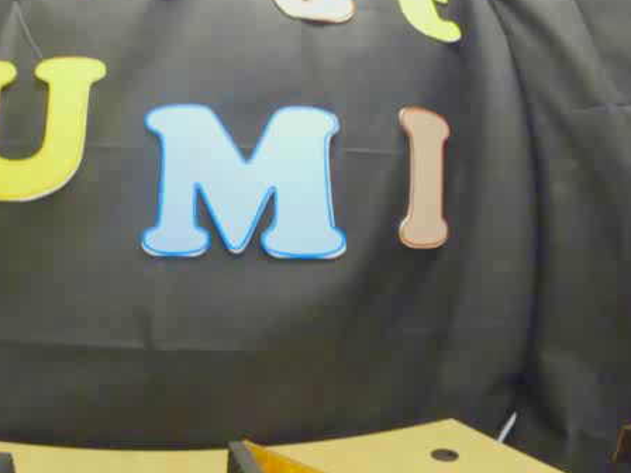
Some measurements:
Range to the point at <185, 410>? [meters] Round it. 0.78m
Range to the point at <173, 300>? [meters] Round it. 0.79m
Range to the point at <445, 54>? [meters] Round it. 1.19m
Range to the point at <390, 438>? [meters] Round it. 0.90m
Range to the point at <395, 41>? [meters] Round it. 1.11m
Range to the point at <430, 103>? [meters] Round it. 1.12m
